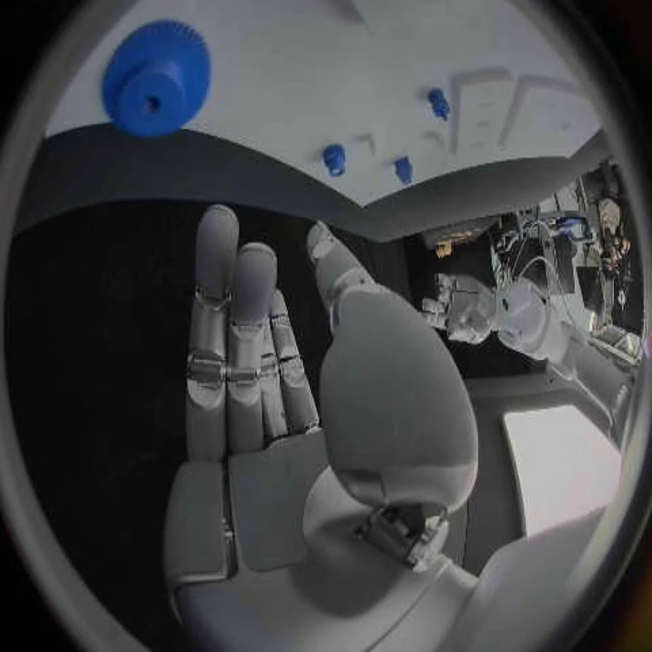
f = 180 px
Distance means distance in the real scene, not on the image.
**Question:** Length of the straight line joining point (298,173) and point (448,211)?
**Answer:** approx 17.0 inches

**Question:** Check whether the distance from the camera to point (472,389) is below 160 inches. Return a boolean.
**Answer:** true

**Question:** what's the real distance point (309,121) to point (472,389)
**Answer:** My estimate is 112.8 inches.

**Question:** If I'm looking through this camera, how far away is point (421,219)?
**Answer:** Estimated at 17.6 inches.

